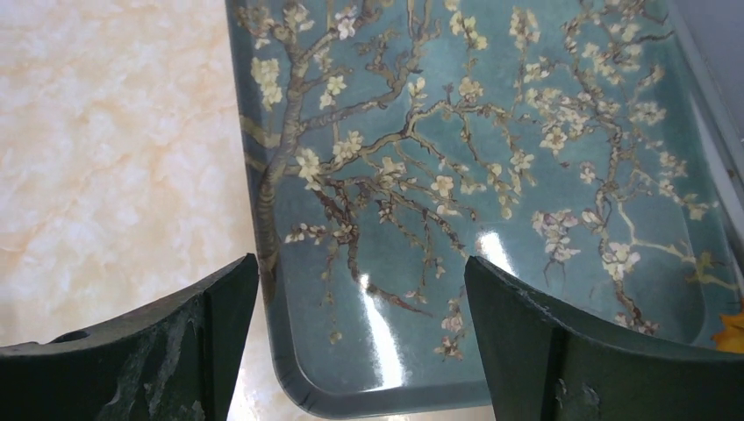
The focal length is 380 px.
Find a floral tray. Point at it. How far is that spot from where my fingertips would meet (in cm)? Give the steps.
Where the fingertips would meet: at (362, 265), depth ≈ 14.9 cm
Floral tray: at (476, 126), depth ≈ 27.6 cm
Ahead = object depth - fingertip depth = 27.6 - 14.9 = 12.7 cm
Right of the fingertips ≈ 8.0 cm
Down from the fingertips ≈ -8.3 cm
Distance = √(ahead² + right² + down²) = √(12.7² + 8.0² + (-8.3)²) = 17.2 cm
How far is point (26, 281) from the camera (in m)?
0.333
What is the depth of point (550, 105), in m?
0.270
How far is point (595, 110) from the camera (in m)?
0.265
